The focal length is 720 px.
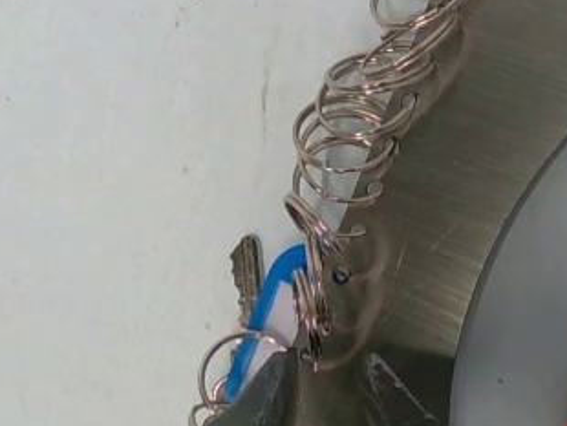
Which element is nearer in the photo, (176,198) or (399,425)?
(399,425)

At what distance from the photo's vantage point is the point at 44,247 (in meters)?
0.214

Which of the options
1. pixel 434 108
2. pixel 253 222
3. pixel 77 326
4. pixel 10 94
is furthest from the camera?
pixel 10 94

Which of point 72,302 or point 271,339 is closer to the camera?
point 271,339

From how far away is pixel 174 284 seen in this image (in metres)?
0.188

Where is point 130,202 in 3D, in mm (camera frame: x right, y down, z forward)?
(-41, -3, 198)

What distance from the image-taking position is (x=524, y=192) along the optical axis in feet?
0.471

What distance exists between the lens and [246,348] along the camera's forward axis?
17.1 centimetres

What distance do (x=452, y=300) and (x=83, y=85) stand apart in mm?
124

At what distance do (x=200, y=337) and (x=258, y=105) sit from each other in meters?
0.060

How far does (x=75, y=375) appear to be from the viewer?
0.666 feet

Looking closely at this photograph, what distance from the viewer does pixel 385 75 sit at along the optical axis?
158 millimetres

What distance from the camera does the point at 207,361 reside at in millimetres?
180

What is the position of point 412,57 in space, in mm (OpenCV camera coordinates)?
(28, -33, 155)

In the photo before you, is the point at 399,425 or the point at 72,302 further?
the point at 72,302

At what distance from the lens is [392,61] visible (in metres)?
0.158

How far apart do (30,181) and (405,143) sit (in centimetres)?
12.0

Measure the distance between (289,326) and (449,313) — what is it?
3.8cm

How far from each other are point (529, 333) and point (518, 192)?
0.094 feet

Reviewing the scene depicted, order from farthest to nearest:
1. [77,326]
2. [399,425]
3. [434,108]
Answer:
[77,326] > [434,108] > [399,425]

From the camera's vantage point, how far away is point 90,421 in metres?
0.199

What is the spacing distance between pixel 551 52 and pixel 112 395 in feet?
0.460

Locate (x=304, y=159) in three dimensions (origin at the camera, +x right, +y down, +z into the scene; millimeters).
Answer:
(5, -12, 166)
